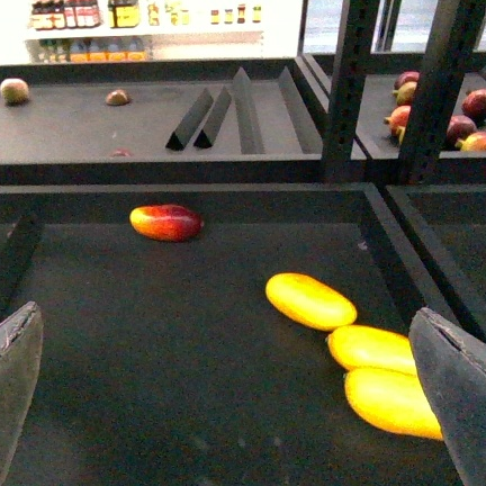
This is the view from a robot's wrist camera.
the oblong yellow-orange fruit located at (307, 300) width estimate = 0.061 m
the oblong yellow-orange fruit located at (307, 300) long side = 0.124 m
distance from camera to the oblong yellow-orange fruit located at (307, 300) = 0.603 m
